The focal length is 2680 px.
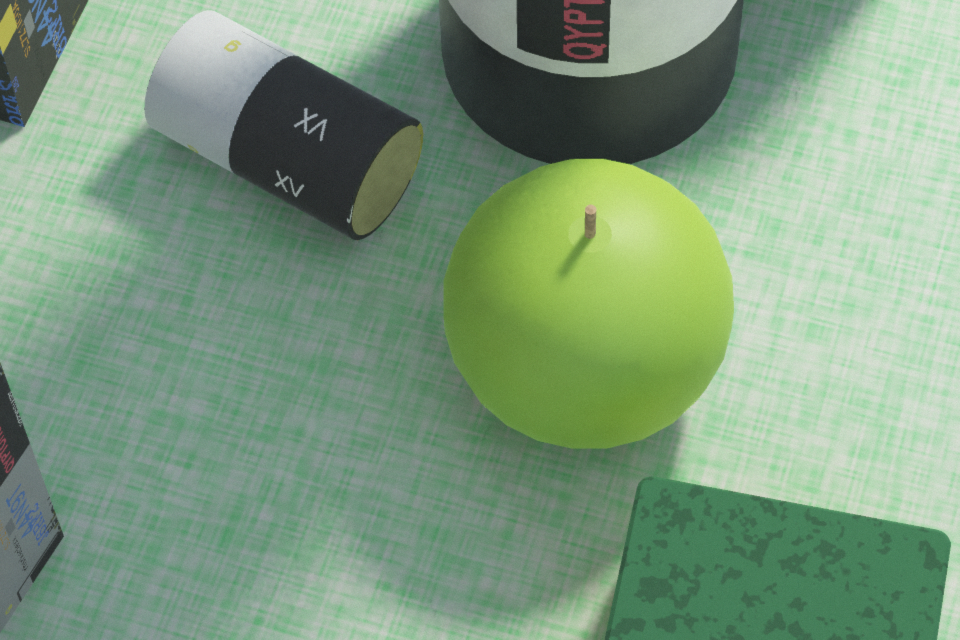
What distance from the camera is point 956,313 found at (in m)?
0.65

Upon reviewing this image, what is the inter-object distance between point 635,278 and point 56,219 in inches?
6.36

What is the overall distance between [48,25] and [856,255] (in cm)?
21.0

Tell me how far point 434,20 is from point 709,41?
0.08m

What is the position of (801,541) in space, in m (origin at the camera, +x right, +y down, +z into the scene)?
(0.069, 0.048, 0.578)

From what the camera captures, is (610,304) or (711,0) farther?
(711,0)

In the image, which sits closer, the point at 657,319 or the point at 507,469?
the point at 657,319

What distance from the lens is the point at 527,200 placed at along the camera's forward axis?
0.60 m

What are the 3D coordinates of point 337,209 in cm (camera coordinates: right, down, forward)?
(-3.4, -2.6, 63.9)

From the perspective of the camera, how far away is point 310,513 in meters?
0.62

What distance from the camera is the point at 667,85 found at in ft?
2.12

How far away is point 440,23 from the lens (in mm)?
674

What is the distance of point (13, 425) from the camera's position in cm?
56.8

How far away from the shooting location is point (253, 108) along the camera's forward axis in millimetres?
643

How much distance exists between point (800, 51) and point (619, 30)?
83 mm

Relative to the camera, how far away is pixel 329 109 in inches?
25.20
